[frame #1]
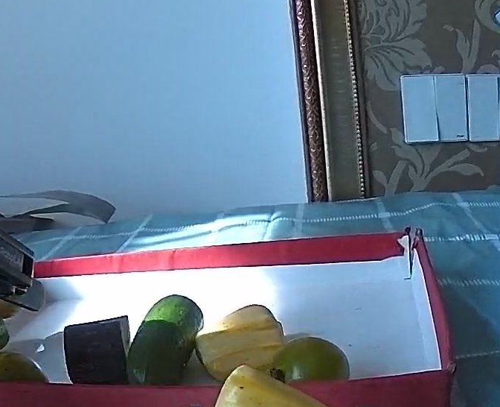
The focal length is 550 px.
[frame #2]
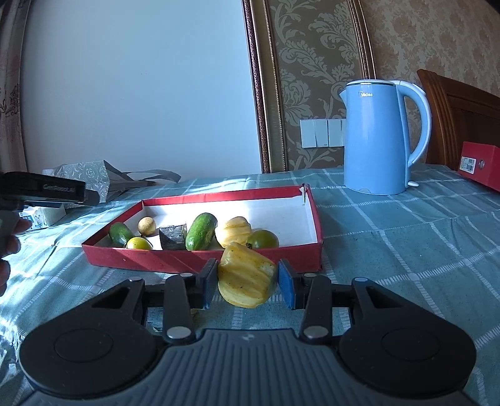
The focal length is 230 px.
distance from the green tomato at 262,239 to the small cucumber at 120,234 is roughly 20.5 centimetres
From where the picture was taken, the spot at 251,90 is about 67.5 centimetres away.
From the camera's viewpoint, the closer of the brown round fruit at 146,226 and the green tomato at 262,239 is the green tomato.
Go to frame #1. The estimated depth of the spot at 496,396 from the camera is 23.7 centimetres.
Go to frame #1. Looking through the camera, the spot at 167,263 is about 41.9 centimetres away.
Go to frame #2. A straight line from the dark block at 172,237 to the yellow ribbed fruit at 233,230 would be 7.8 centimetres long.
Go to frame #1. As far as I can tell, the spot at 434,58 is 68.5 centimetres from the camera.
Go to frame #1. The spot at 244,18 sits 73.8 centimetres from the camera.
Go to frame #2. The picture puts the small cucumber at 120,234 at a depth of 30.0 centimetres.
